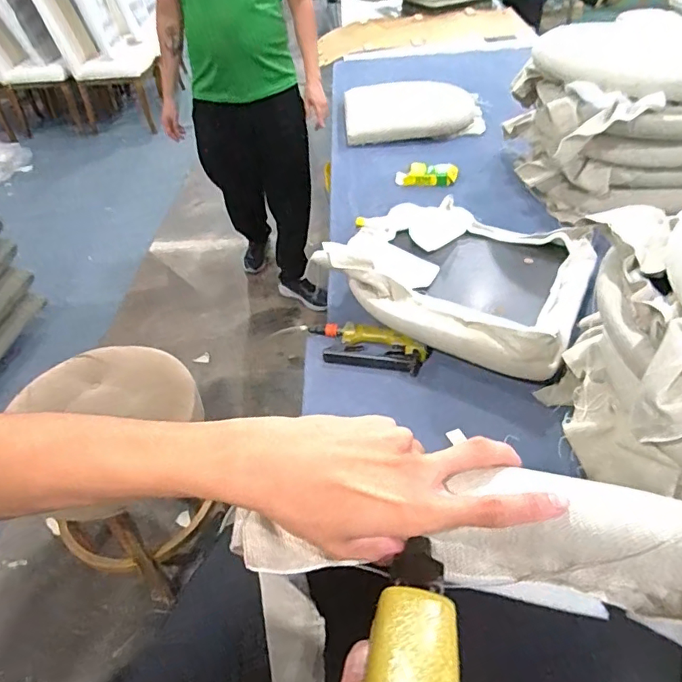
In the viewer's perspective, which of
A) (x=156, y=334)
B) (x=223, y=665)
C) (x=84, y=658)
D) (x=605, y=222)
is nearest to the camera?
(x=223, y=665)

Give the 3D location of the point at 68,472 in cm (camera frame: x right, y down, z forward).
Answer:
(-15.1, 7.3, 28.6)

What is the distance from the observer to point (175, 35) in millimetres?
1811

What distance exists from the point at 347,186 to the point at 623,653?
1.317m

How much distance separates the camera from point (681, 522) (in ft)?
0.957

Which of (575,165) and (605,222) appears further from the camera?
(575,165)

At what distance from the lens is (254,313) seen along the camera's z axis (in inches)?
92.83

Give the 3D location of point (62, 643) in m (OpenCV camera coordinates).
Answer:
(-0.735, 0.797, 1.359)

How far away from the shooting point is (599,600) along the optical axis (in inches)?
12.14

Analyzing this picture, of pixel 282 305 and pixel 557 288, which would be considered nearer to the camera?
pixel 557 288

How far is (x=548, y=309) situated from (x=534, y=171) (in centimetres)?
50.5

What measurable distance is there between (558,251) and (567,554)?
944mm

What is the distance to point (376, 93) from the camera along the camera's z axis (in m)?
1.935

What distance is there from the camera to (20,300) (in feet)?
7.405

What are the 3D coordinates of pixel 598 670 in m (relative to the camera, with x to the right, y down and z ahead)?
(0.240, 0.307, 0.481)

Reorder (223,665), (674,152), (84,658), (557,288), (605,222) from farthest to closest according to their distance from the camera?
(84,658) → (674,152) → (557,288) → (605,222) → (223,665)

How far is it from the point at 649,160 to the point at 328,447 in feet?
4.192

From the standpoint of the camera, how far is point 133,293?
8.343 feet

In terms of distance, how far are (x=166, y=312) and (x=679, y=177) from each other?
6.576 feet

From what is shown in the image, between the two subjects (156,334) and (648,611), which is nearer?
(648,611)

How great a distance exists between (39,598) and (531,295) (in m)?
1.536

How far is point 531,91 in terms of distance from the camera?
1.313 meters

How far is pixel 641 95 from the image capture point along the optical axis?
3.678ft
